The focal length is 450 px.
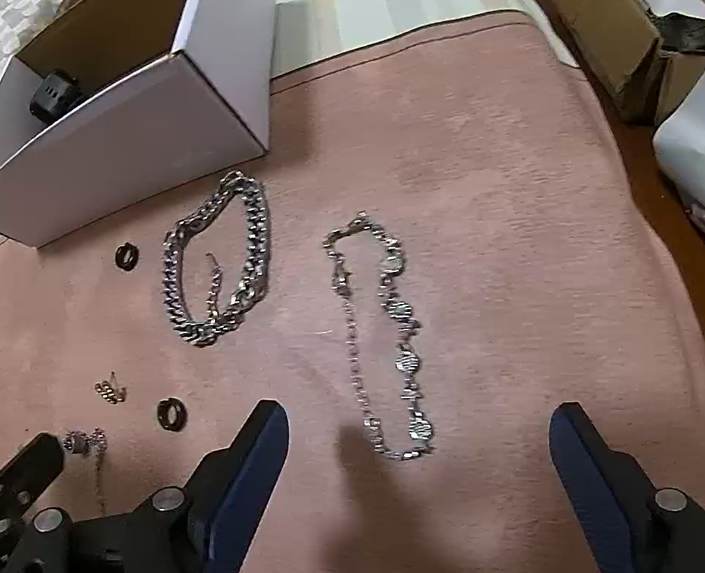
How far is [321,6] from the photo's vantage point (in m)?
0.217

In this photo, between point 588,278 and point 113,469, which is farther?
point 113,469

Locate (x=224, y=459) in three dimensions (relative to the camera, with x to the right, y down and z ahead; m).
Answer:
(-0.028, 0.036, 0.088)

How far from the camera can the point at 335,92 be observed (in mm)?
193

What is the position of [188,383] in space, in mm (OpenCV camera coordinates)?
(-69, 39, 174)

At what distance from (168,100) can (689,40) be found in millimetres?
629

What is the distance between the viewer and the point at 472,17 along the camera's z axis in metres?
0.185

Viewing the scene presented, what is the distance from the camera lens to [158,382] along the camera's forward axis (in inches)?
7.07

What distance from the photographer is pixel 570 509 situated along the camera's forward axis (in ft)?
0.391

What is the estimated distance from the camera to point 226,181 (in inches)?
7.57

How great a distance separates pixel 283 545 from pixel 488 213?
0.144 metres

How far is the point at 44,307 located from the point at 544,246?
0.863ft

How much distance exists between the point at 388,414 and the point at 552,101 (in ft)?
0.454

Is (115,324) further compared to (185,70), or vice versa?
(115,324)

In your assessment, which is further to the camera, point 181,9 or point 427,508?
point 181,9

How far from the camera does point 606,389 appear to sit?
0.126 m

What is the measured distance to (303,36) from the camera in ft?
0.698

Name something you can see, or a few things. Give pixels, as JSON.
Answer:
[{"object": "thin link chain", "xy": [382, 336]}]
